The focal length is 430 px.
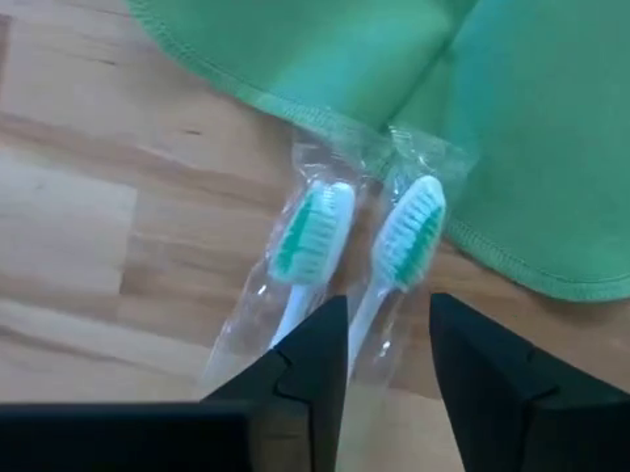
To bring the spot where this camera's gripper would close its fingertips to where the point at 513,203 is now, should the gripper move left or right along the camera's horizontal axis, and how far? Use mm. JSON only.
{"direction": "right", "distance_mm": 36}

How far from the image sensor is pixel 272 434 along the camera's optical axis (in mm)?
41

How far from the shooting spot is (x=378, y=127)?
12.1 centimetres

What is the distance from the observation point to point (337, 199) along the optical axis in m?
0.121

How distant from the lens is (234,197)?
13.3cm

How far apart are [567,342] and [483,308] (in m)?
0.027

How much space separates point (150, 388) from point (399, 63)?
4.89 inches

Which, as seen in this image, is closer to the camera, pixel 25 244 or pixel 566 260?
pixel 566 260

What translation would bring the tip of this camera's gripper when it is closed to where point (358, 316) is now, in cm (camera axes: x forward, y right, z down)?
(2.0, -0.8, 0.6)

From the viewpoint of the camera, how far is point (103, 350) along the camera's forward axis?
0.459 feet

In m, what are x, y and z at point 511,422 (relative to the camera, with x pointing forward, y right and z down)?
(0.060, 0.029, 0.028)

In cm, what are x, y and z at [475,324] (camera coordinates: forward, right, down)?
(8.1, 3.2, 1.7)

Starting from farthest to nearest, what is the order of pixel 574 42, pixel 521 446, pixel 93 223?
1. pixel 93 223
2. pixel 574 42
3. pixel 521 446

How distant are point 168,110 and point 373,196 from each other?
0.069m

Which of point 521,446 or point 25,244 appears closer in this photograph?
point 521,446

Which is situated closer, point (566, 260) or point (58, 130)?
point (566, 260)

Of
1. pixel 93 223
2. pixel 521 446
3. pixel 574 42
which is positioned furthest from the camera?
pixel 93 223

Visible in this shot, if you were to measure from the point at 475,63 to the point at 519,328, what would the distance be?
3.07 inches

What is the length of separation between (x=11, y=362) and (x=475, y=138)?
6.30 inches

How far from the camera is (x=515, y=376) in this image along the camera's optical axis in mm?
61

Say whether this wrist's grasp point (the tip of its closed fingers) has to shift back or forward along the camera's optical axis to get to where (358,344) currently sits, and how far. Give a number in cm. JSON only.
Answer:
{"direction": "forward", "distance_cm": 2.0}

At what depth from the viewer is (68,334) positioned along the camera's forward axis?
0.141 m

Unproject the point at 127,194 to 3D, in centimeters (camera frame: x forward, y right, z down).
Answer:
(13.8, -5.8, -1.3)

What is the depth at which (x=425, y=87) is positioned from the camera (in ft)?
0.390

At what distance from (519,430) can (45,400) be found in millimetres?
144

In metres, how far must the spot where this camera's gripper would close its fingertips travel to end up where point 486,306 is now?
0.034

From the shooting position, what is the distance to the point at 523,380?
6.0 centimetres
